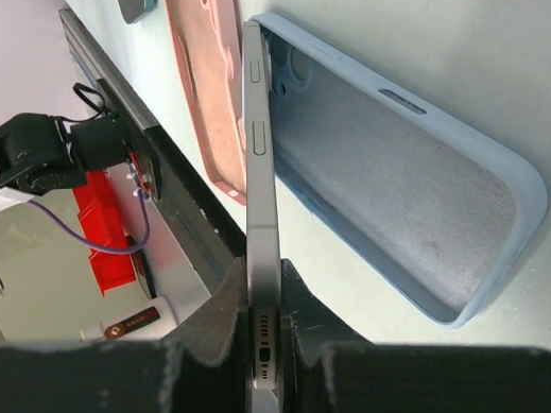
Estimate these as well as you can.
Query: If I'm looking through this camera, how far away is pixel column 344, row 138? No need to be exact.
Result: From where the picture was taken, pixel column 344, row 138 is about 18 centimetres away.
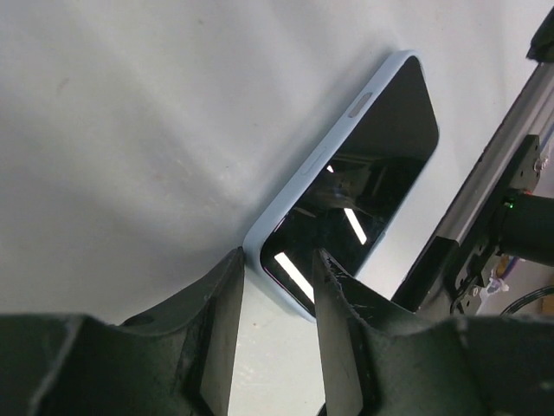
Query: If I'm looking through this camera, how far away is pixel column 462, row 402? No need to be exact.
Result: From where the picture was taken, pixel column 462, row 402 is about 3 centimetres away.
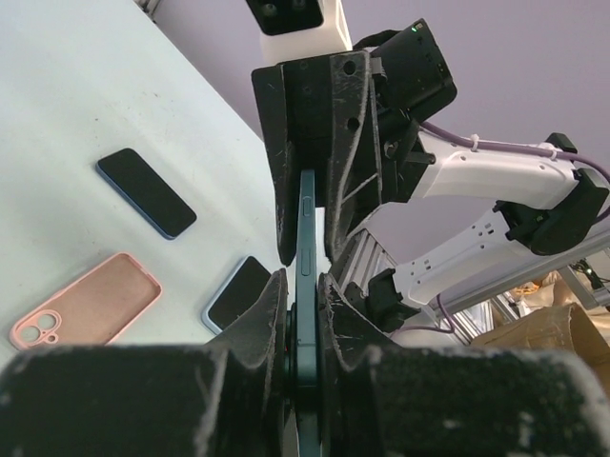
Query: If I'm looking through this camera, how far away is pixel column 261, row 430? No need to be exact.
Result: From where the picture was taken, pixel column 261, row 430 is about 6 centimetres away.
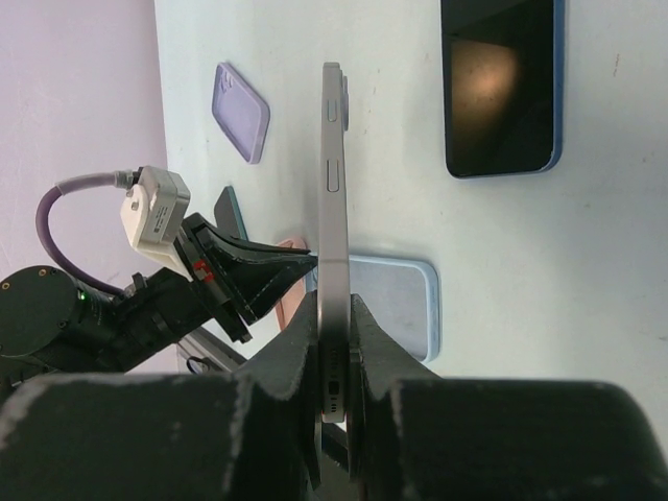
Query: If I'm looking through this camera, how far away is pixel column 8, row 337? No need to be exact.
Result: From where the picture was taken, pixel column 8, row 337 is about 25 centimetres away.
